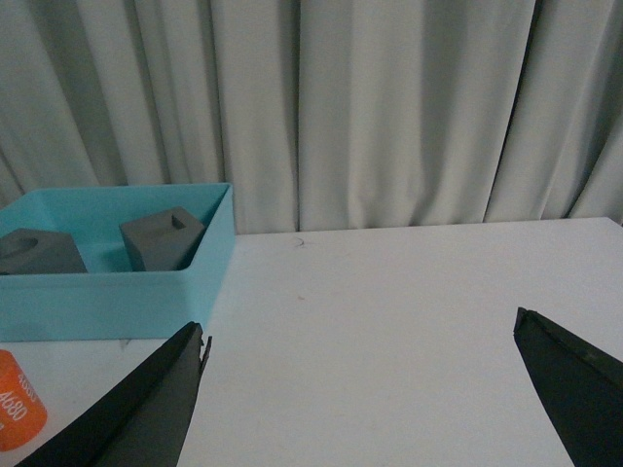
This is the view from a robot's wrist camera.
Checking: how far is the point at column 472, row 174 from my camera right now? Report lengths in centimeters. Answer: 60.9 centimetres.
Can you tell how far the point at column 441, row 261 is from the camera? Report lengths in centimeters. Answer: 57.8 centimetres.
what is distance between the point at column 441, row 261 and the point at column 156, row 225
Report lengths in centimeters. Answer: 41.3 centimetres.
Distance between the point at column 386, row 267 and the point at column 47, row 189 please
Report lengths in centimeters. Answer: 52.6 centimetres.
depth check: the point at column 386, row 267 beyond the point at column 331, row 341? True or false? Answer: True.
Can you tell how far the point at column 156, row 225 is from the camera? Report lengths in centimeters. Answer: 52.9 centimetres.
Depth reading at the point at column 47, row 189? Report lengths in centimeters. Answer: 58.4 centimetres.
